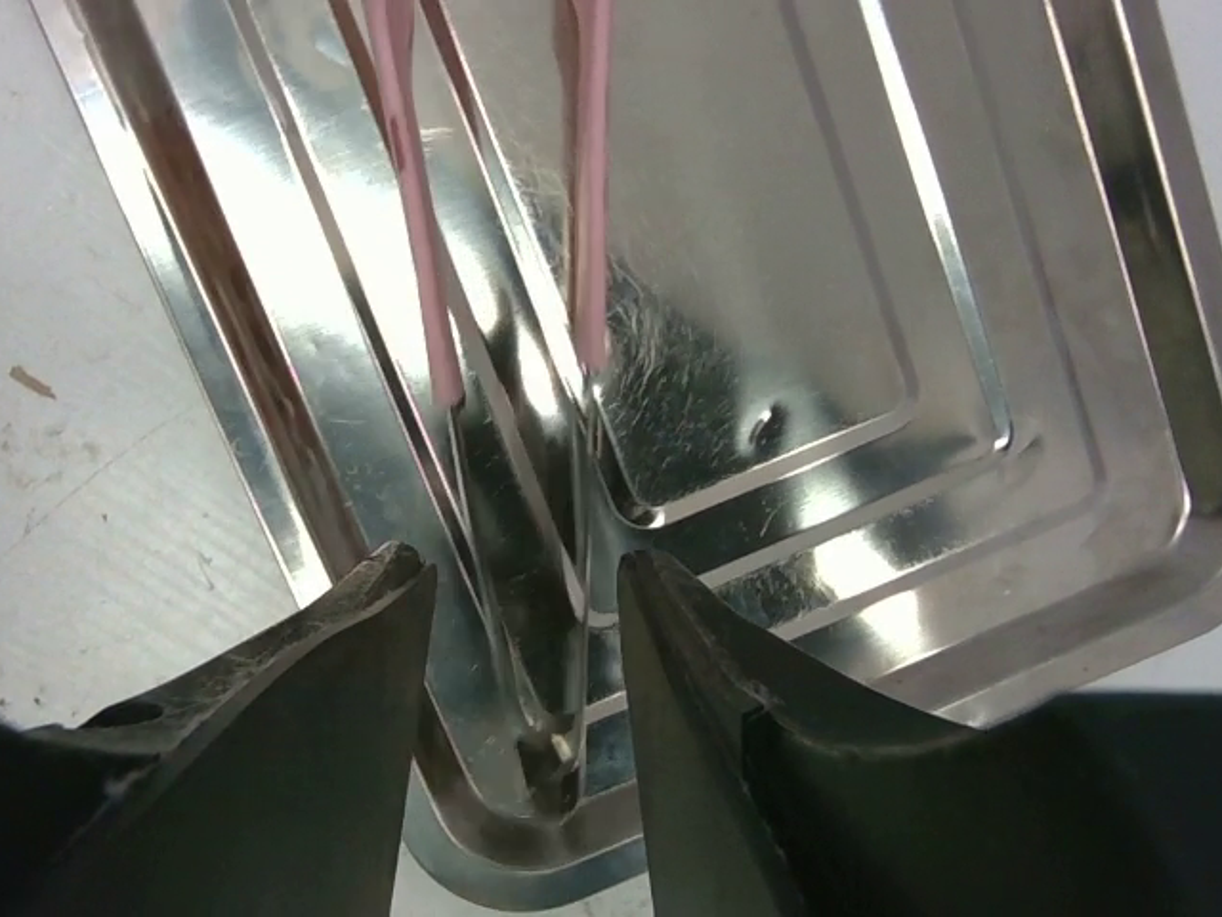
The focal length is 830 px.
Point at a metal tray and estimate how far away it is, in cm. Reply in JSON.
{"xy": [928, 430], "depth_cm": 22.7}
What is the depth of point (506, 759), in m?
0.227
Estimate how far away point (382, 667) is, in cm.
10.0
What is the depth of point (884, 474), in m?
0.227
